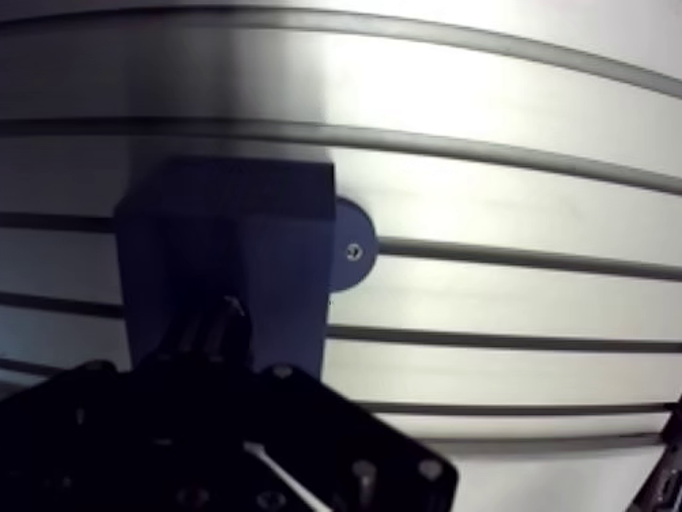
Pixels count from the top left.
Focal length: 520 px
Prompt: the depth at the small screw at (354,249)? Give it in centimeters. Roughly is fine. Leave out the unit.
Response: 24

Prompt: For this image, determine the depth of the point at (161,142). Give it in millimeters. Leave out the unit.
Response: 220

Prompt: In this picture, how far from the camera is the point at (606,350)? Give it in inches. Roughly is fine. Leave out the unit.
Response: 11

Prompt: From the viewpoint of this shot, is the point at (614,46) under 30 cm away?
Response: yep

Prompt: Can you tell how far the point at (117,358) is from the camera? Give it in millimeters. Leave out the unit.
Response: 272

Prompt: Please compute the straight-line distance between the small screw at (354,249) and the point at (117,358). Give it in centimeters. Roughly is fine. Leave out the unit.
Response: 15

